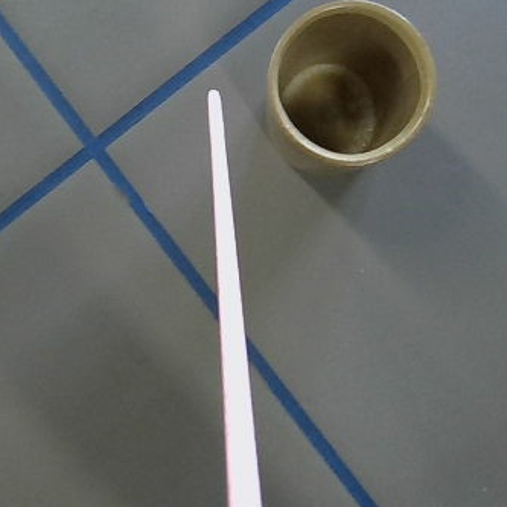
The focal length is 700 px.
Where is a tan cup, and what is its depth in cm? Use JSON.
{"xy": [352, 69], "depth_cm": 46.8}
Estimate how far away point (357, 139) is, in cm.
47.3
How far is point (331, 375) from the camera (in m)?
0.479
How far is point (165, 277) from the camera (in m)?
0.489
